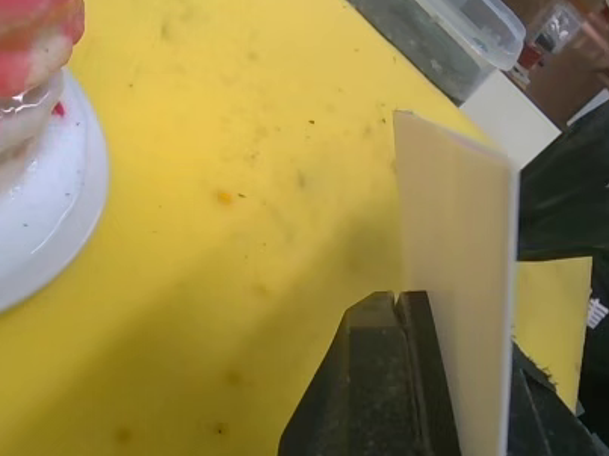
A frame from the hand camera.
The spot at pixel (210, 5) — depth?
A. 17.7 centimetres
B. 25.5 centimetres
B
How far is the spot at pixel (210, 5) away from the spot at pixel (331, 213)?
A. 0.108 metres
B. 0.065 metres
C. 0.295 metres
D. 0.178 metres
A
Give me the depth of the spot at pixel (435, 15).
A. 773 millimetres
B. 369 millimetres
B
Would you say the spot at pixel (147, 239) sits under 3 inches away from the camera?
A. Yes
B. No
B
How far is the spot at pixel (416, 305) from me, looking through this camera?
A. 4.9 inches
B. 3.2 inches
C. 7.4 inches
B
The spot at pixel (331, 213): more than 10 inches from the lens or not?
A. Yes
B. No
B
